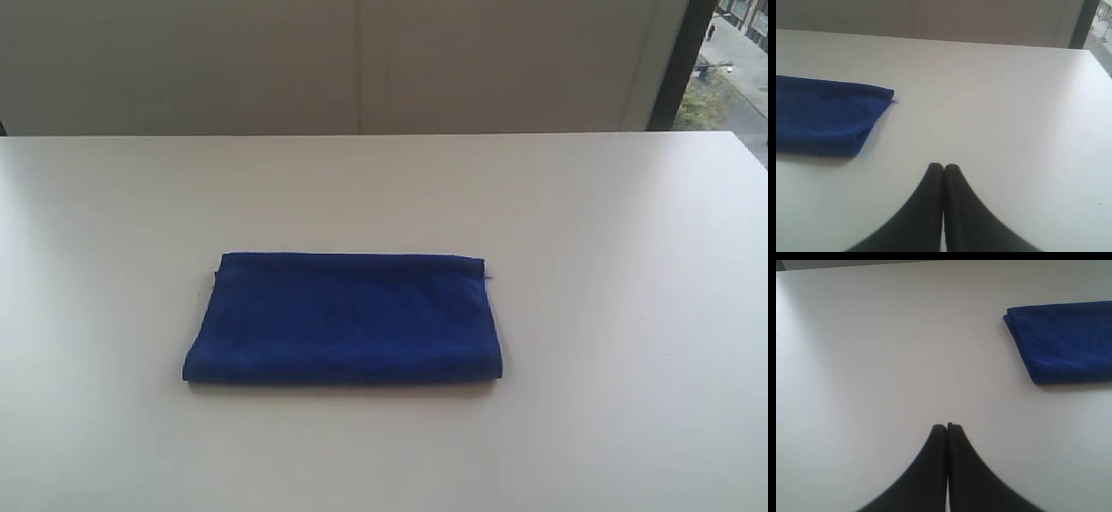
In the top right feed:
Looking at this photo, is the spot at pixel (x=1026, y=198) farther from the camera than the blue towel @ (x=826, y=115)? Nope.
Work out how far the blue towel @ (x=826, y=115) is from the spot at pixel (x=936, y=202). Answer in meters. 0.393 m.
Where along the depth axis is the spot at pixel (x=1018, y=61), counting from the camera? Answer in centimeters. 61.3 cm.
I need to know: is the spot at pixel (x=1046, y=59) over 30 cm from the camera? Yep.
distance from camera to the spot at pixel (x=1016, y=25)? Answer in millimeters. 1064 mm.
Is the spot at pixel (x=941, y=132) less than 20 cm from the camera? Nope.
